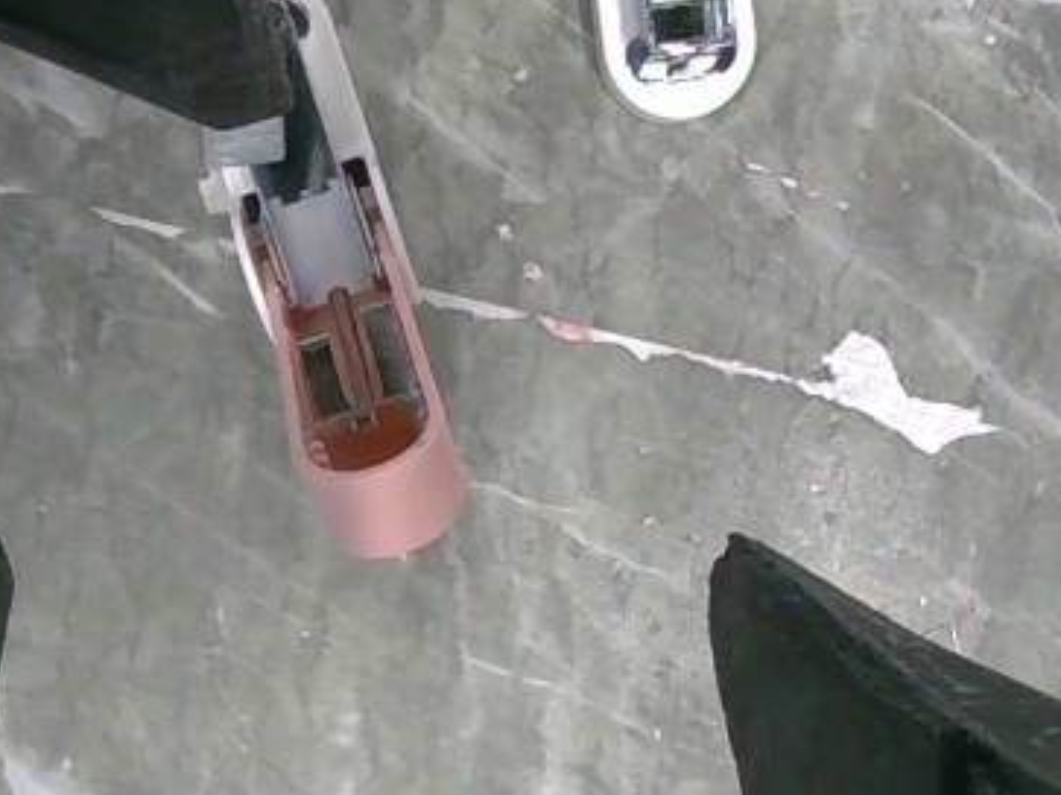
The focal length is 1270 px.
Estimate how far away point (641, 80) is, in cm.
22.4
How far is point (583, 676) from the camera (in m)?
0.244
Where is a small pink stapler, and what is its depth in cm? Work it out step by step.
Position in the image: (299, 191)
Edge pixels: (251, 290), (401, 241)
Apparent size = √((401 - 251)² + (290 - 241)²) = 158 px
Physical size ≈ 2.9 cm
Depth = focal length × physical size / apparent size = 1270 × 2.9 / 158 = 23.3 cm
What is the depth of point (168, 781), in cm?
24.7
